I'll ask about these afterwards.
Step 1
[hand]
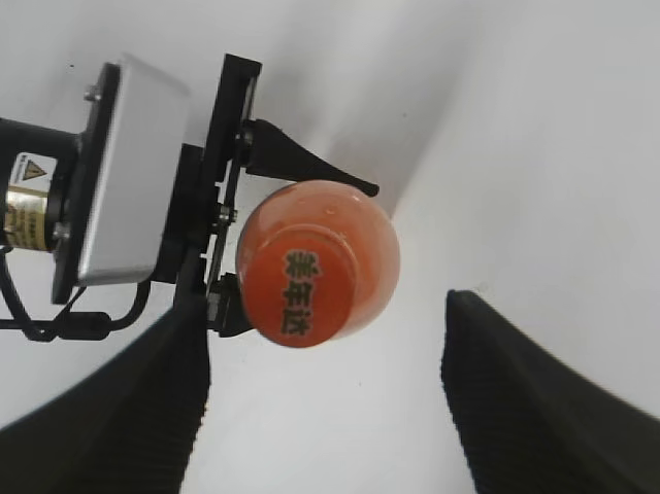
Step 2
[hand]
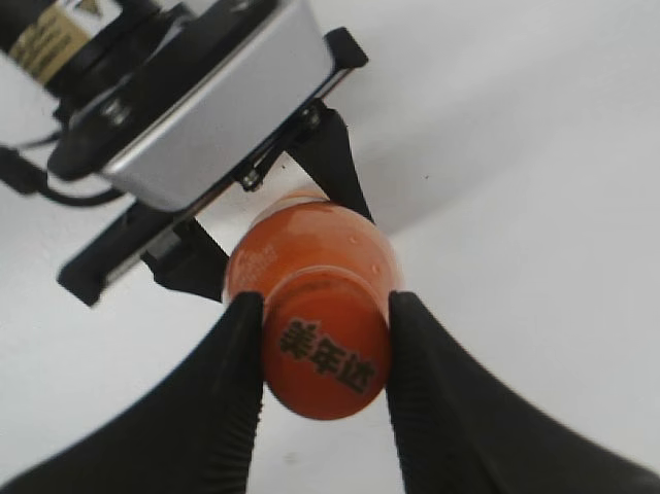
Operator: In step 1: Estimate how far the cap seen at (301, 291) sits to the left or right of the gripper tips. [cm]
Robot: 0.7 cm to the left.
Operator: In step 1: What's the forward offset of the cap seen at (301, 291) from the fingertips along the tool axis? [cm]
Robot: 1.9 cm.
